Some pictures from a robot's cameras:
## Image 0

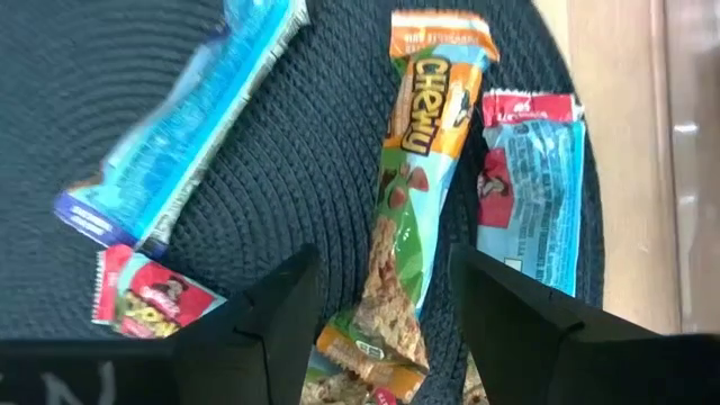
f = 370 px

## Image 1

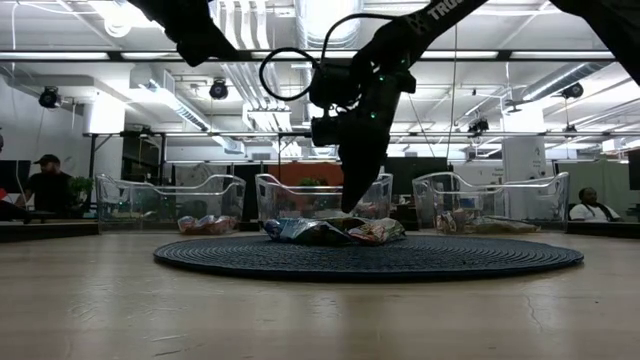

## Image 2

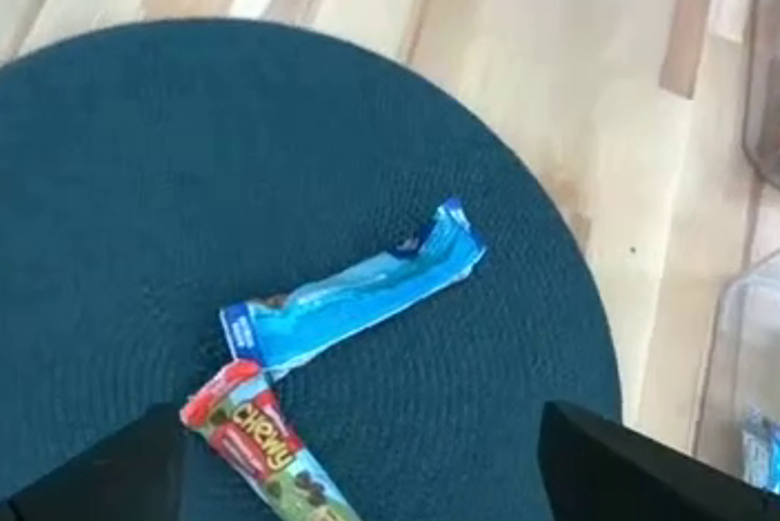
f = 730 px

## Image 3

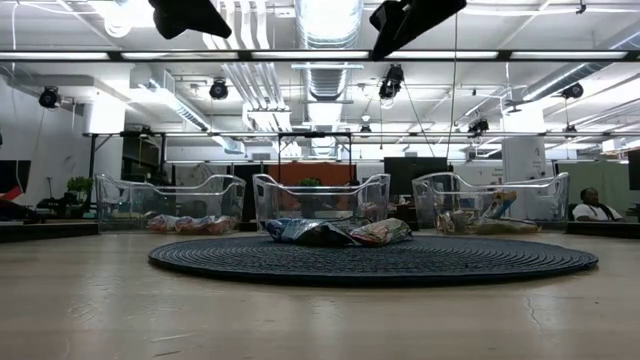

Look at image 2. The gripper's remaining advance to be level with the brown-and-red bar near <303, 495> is 15.8 cm.
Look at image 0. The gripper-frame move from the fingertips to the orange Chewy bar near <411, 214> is 0.6 cm to the right, 1.0 cm up and 1.3 cm forward.
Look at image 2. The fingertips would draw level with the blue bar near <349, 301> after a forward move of 21.2 cm.
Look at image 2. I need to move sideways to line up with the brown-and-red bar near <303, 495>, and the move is 1.5 cm to the left.
